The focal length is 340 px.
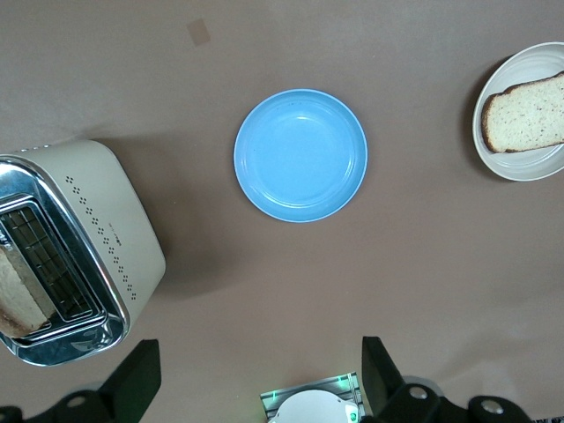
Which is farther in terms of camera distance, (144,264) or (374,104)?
(374,104)

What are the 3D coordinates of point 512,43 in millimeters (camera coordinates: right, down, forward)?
(331, -250, 493)

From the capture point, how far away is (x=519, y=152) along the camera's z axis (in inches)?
20.96

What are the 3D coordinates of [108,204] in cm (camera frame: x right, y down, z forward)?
(-22.5, -1.3, 43.4)

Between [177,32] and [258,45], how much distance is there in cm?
11.2

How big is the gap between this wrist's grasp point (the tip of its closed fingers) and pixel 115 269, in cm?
30.7

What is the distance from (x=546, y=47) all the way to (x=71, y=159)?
2.148ft

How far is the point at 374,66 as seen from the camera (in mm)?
493

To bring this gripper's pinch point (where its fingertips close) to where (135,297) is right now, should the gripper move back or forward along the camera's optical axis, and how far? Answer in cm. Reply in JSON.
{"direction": "forward", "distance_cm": 26.9}

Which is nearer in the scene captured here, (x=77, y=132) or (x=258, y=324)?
(x=77, y=132)

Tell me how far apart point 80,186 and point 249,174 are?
0.226 m

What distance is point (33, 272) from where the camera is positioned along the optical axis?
37.6cm

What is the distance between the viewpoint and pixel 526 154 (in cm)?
53.9

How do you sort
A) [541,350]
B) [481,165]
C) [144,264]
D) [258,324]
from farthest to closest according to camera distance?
1. [541,350]
2. [258,324]
3. [481,165]
4. [144,264]

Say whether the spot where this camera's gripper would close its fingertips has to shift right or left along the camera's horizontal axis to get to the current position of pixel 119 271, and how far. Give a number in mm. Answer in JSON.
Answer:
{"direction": "left", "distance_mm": 190}

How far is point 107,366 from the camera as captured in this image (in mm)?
634

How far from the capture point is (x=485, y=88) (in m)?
0.494

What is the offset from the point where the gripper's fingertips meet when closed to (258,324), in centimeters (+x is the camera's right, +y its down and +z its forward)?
(-3.8, 13.7, 45.8)

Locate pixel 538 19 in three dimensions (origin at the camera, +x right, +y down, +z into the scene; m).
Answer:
(0.363, -0.279, 0.485)

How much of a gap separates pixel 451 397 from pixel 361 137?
579 millimetres

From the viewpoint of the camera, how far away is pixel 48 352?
0.406 m

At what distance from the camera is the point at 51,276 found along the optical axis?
0.390m

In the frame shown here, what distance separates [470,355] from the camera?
2.198 ft

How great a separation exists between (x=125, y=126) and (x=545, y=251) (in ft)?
2.407

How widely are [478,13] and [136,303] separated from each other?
2.012 ft

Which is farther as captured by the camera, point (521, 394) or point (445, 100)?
point (521, 394)

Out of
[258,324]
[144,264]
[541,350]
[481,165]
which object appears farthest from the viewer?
[541,350]
